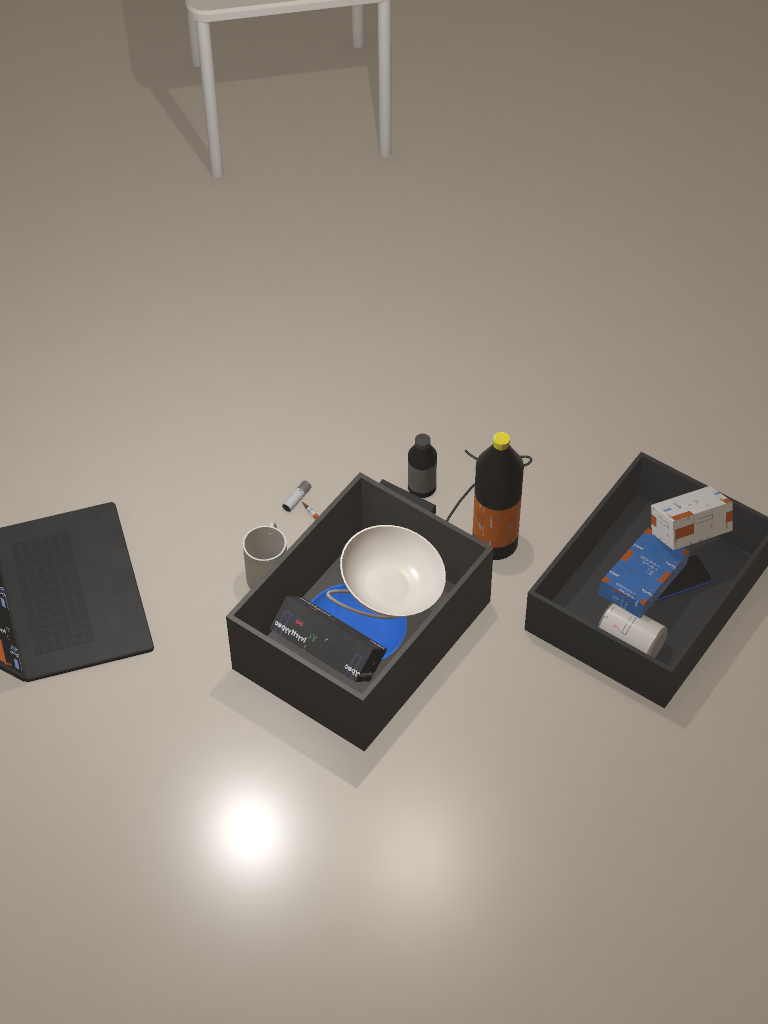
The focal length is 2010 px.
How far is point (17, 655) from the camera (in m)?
3.670
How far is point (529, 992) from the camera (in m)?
3.291
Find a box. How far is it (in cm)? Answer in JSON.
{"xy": [642, 574], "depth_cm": 366.7}
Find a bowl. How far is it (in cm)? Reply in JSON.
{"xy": [392, 571], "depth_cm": 365.4}
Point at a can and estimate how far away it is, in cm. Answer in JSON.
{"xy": [634, 629], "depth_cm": 363.6}
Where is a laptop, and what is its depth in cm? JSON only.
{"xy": [68, 595], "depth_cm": 376.4}
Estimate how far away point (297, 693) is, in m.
3.576
